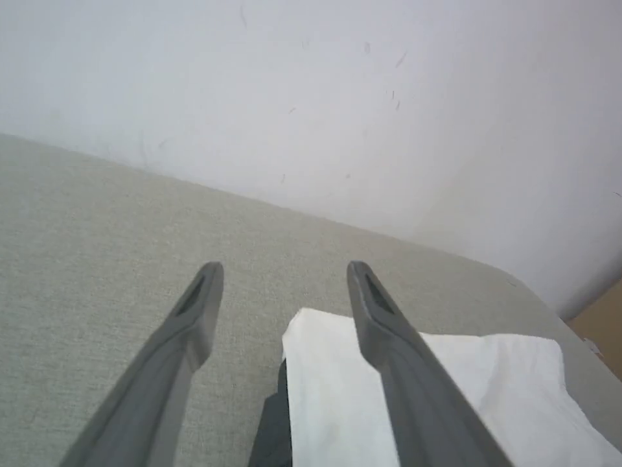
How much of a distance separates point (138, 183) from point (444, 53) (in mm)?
535

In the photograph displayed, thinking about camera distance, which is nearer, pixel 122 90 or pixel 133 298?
pixel 133 298

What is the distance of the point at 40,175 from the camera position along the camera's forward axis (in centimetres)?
33.4

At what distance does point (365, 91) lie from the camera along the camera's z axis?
567 millimetres

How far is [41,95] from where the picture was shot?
492 millimetres

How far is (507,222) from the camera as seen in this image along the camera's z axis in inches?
31.45

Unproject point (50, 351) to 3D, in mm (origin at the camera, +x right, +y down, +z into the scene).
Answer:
(-164, 75, 191)

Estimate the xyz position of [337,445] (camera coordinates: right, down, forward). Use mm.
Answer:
(18, 140, 214)

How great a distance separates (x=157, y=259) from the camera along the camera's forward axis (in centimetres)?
28.9

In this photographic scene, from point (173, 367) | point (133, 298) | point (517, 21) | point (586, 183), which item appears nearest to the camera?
point (173, 367)

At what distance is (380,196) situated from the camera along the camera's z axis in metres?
0.701

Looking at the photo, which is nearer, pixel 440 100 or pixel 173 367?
pixel 173 367

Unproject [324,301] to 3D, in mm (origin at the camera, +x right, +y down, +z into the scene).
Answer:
(14, 70, 333)

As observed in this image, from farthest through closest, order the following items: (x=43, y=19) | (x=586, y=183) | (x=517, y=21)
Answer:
1. (x=586, y=183)
2. (x=517, y=21)
3. (x=43, y=19)

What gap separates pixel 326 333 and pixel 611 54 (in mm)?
767

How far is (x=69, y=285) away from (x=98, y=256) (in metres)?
0.038

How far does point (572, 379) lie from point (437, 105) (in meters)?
0.478

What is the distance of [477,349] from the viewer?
345mm

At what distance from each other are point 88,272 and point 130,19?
16.57 inches

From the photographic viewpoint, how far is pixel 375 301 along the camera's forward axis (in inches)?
3.49

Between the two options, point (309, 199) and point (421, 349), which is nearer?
point (421, 349)

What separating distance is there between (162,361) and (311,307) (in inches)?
9.94

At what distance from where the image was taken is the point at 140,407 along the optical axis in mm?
59
